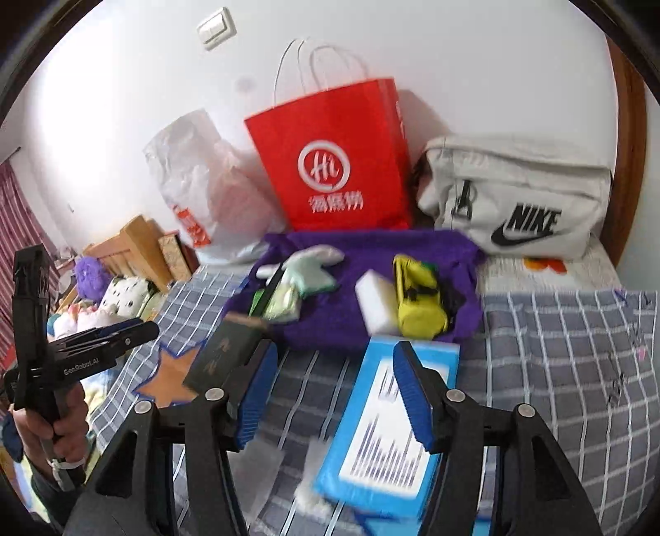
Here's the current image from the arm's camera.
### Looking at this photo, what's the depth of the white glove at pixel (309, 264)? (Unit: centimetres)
37.6 cm.

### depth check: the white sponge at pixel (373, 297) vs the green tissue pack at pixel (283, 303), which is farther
The green tissue pack.

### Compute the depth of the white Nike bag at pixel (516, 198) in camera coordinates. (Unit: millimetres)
274 mm.

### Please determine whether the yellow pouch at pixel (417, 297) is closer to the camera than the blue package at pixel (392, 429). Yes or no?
No.

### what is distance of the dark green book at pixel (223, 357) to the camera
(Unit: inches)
10.6 in.

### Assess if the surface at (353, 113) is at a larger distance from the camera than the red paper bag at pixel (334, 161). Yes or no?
No.

